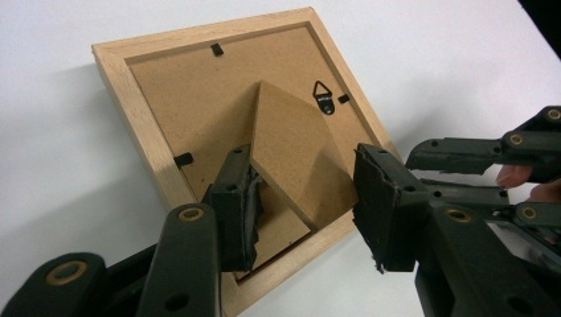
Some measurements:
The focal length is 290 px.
What is the direct line distance between the surface at <524, 226> and the surface at <20, 193>, in inches?

Around 8.6 inches.

Find the distance between the surface at <20, 193> and the camera. (in inches)

Around 4.5 inches.

Now find how far the surface at <356, 91> is from the surface at <222, 101>. (in inches)

Around 3.0 inches.

Along the viewing direction, how far away is the surface at <17, 33>, in inches?

Around 5.2 inches.

Give me the depth of the surface at <167, 41>. (in inches)

Around 5.0 inches.

